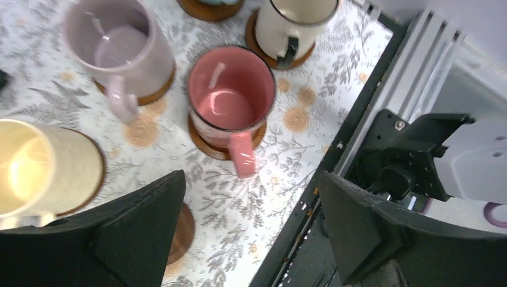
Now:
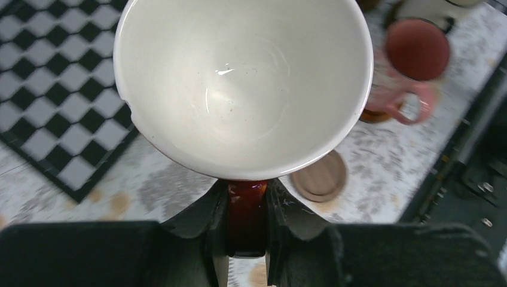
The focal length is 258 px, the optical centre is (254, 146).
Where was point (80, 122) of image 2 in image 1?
out of view
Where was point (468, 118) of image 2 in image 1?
[340, 143]
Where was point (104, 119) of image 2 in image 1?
out of view
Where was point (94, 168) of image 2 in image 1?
out of view
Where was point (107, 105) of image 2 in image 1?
out of view
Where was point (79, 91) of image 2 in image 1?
out of view
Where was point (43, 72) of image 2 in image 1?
out of view
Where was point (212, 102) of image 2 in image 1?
out of view
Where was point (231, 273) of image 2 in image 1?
out of view
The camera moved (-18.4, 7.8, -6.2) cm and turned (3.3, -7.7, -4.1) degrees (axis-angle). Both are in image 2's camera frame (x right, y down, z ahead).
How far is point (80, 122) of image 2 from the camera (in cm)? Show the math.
Match in image 1: out of view, so can't triangulate
Depth ≈ 38.4 cm
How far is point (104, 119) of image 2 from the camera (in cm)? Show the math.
Match in image 1: out of view, so can't triangulate
Depth ≈ 38.7 cm
